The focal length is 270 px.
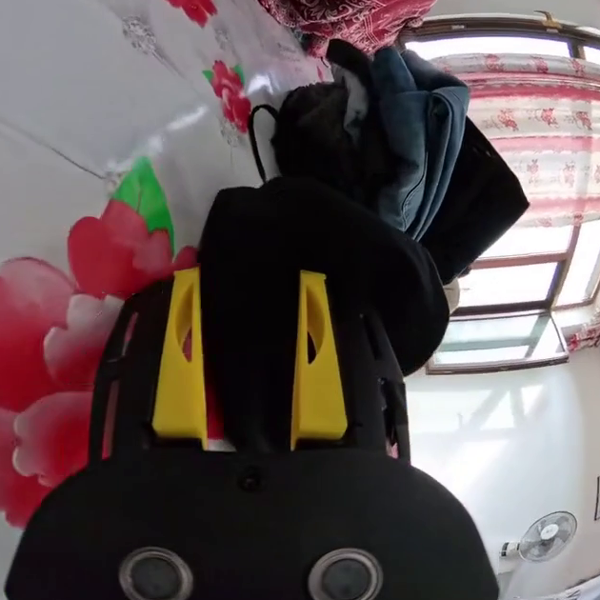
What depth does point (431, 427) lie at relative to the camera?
7.921 feet

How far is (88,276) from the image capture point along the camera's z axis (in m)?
0.096

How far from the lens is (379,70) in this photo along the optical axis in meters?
0.260

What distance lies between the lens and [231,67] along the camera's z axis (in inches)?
8.25

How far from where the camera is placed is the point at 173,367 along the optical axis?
7.4 centimetres

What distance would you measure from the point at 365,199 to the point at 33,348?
1.249 feet

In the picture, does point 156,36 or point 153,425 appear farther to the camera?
point 156,36

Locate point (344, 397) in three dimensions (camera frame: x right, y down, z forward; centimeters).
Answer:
(1.3, 2.8, 7.6)

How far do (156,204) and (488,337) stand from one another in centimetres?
343.8

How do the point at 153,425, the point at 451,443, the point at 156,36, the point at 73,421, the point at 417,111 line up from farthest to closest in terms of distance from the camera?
the point at 451,443 → the point at 417,111 → the point at 156,36 → the point at 73,421 → the point at 153,425

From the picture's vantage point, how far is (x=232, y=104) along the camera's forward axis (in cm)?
21.3

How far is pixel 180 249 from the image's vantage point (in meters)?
0.153

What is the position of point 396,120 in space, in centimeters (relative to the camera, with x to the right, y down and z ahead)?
(12.7, -21.3, 27.3)

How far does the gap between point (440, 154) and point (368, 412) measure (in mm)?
352

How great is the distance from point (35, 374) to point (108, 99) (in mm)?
143

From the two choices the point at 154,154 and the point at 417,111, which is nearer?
the point at 154,154

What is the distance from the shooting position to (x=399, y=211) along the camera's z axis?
1.125 ft

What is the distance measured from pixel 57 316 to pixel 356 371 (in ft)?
0.390

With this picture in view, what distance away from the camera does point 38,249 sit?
73mm

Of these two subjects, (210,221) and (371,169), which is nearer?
(210,221)

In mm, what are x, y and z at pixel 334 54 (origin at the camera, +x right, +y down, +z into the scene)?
(72, -376, 308)

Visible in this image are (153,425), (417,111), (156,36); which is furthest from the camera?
(417,111)

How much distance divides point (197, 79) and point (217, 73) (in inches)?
1.64
